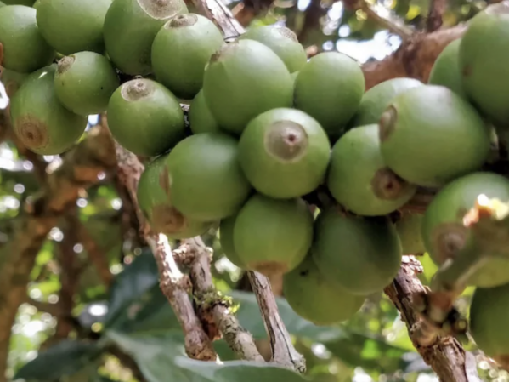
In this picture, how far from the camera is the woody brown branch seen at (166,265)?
19 cm.
